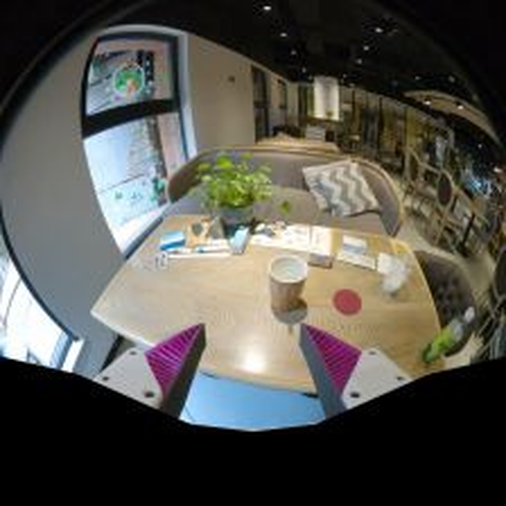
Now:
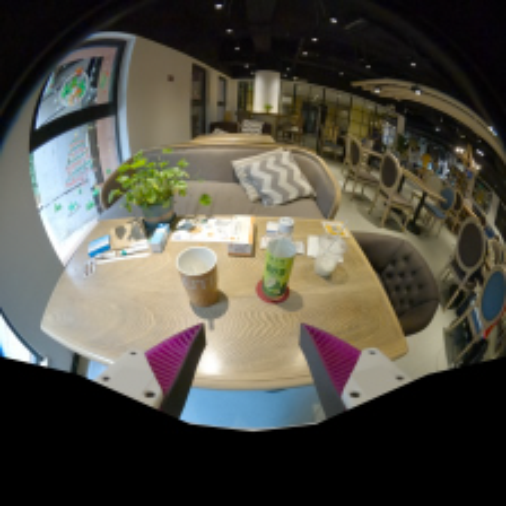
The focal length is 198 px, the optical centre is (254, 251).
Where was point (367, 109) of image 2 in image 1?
[420, 120]
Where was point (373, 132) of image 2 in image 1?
[428, 145]
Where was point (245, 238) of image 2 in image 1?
[325, 249]
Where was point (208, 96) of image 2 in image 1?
[270, 98]
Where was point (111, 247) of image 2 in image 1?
[186, 243]
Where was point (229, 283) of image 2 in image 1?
[309, 291]
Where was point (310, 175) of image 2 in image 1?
[376, 189]
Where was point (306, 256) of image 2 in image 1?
[376, 272]
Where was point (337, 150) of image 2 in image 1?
[396, 162]
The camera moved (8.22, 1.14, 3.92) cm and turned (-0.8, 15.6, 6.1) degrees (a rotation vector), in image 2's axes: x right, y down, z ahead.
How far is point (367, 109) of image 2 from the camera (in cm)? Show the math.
In image 1: (420, 120)
Lens distortion: too large to triangulate
Depth by eye ~ 429.4 cm
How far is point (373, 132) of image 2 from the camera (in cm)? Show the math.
In image 1: (428, 145)
Lens distortion: too large to triangulate
Depth by eye ~ 469.0 cm
